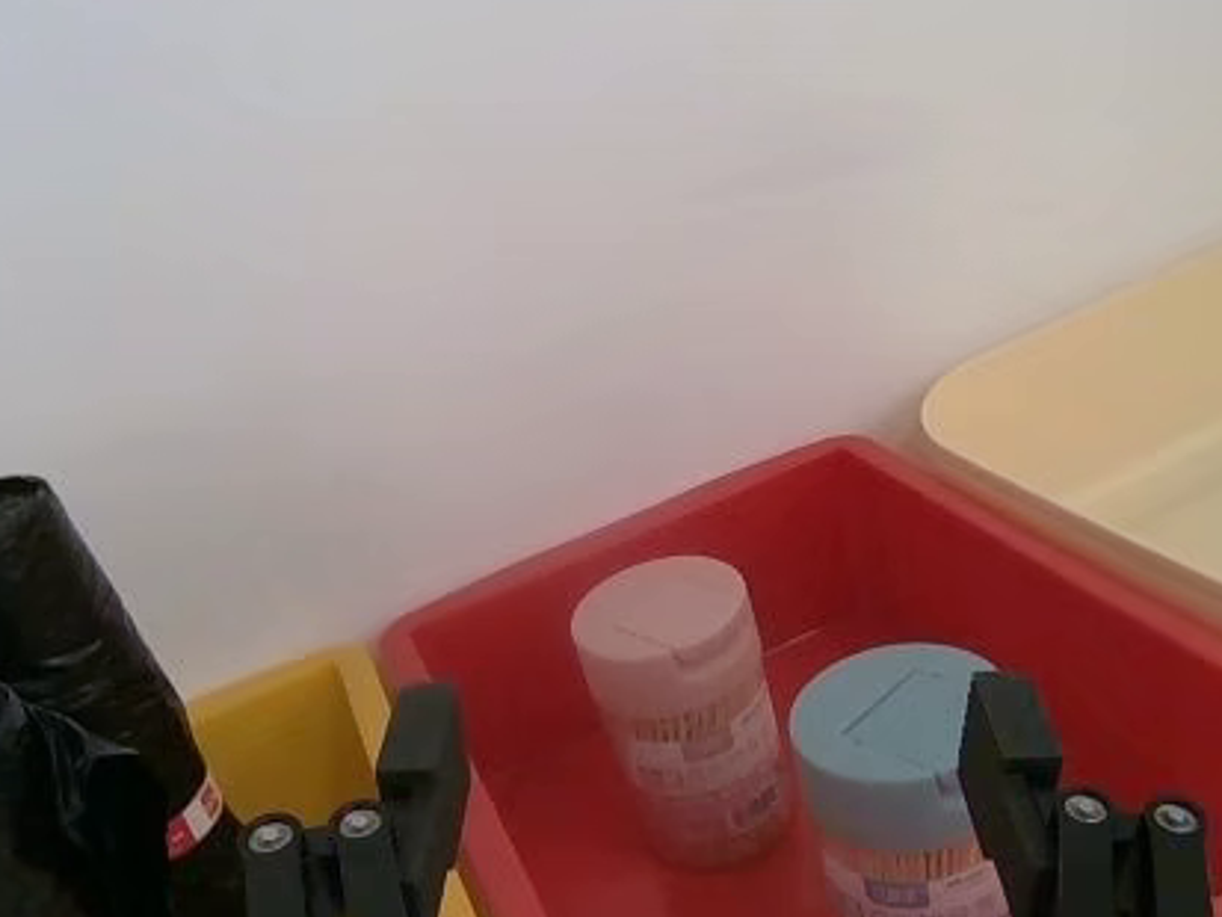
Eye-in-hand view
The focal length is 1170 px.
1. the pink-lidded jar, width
4.6 cm
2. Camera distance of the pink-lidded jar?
31.1 cm
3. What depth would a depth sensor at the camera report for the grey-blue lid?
24.5 cm
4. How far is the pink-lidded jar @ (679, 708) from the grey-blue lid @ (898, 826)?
8.3 cm
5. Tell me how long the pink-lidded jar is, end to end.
9.1 cm
